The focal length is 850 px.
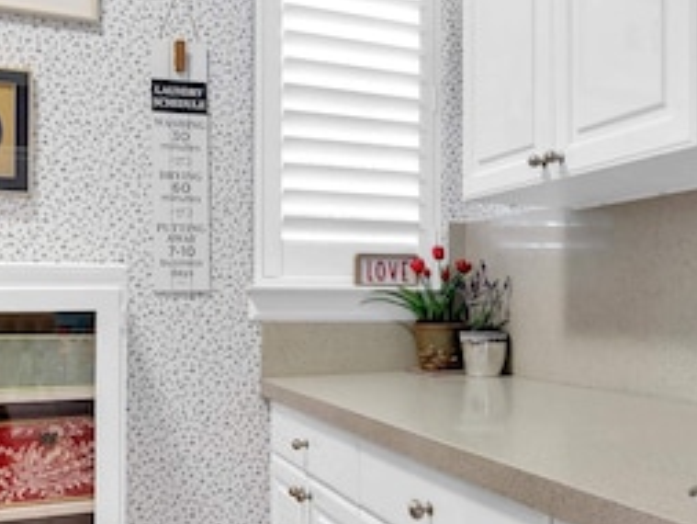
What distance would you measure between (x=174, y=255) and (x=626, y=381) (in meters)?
1.28

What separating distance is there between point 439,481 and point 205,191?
1348 mm

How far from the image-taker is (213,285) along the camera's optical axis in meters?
2.50

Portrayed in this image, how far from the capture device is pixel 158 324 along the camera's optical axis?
2.45 metres

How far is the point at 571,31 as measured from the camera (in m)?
1.67

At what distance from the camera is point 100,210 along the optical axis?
2417 mm

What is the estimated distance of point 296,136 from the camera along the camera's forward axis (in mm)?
2562

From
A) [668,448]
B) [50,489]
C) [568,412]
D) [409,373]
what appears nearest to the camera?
[668,448]

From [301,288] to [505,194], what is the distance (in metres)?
0.76

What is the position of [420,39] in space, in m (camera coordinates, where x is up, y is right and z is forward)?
(0.70, 0.24, 2.70)

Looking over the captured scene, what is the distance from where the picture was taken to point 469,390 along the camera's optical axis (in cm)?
210

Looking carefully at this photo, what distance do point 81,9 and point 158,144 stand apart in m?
0.40

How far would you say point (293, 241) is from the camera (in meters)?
2.55

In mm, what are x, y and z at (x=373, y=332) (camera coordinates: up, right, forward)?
(-218, 88, 2618)

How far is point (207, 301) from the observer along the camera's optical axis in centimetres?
250

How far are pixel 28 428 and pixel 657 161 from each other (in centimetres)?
159

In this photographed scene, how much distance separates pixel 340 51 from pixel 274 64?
209mm

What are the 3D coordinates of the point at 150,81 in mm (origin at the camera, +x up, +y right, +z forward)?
(496, -529, 2478)

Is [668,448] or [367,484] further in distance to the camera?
[367,484]

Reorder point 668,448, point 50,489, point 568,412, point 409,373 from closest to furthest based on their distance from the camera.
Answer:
point 668,448, point 568,412, point 50,489, point 409,373

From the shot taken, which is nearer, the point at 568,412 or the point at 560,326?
the point at 568,412

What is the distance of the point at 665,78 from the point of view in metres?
1.38

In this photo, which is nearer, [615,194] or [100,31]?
[615,194]
